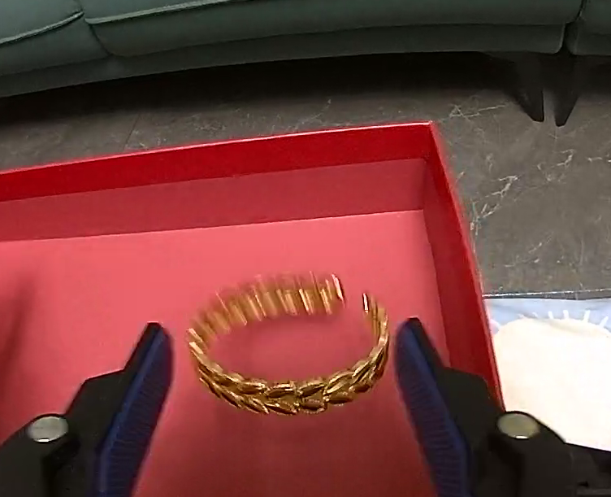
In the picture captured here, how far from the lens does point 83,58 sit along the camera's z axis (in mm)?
684

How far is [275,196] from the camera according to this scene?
0.691 ft

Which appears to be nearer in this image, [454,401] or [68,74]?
[454,401]

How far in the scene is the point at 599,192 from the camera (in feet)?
2.225

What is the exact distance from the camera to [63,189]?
0.674ft

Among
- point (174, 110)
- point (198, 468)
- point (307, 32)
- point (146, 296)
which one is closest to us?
point (198, 468)

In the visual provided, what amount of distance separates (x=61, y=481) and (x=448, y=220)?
14.0cm

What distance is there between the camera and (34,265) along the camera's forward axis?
0.223 meters

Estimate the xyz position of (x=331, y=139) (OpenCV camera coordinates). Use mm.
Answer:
(10, -41, 187)

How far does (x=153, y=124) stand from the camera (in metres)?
0.909

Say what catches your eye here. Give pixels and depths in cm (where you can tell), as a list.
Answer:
- gold bangle [289, 350]
- red box [184, 166]: 19.7 cm

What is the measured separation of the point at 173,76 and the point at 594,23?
0.816m

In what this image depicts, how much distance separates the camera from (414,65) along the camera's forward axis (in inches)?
35.60

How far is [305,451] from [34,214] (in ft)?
0.543

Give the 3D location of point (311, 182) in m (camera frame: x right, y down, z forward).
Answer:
(0.003, -0.027, 0.204)

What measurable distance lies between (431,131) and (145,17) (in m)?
0.563

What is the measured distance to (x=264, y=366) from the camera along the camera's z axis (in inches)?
7.21

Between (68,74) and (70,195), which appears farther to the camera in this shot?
(68,74)
